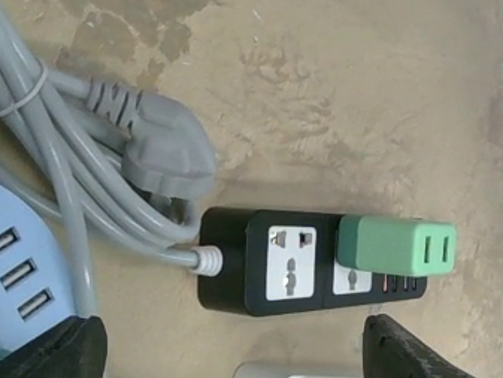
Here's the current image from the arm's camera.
**Reading the objects left to right like words in a sentence, does the green plug at pixel (388, 245) come before or after the black power strip at pixel (279, 278)?**
after

**Filling the blank in 'the green plug at pixel (388, 245) is to the ___ of the black power strip at pixel (279, 278)', which word makes it false, right or left?**
left

